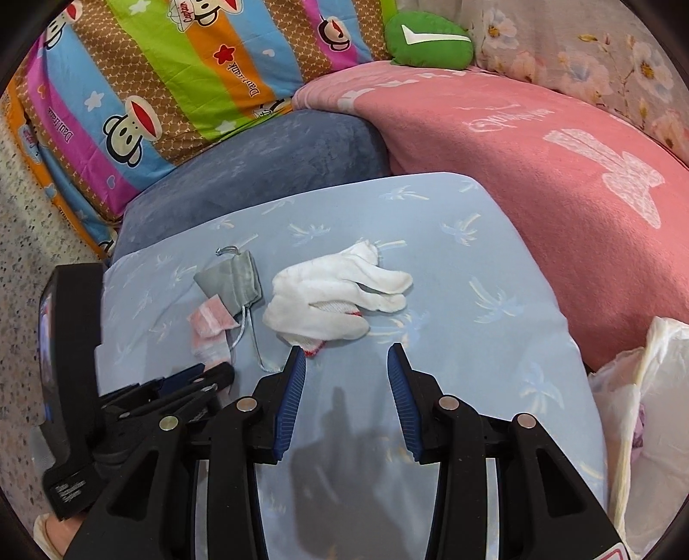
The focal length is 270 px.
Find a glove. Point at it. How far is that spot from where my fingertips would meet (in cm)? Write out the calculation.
Where the fingertips would meet: pixel (348, 363), depth ≈ 12.9 cm
Glove: pixel (317, 296), depth ≈ 19.7 cm
Ahead = object depth - fingertip depth = 19.7 - 12.9 = 6.8 cm
Right of the fingertips ≈ -2.3 cm
Down from the fingertips ≈ -3.1 cm
Distance = sqrt(ahead^2 + right^2 + down^2) = sqrt(6.8^2 + (-2.3)^2 + (-3.1)^2) = 7.8 cm
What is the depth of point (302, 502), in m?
0.131
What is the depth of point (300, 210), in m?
0.320
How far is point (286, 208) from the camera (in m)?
0.330
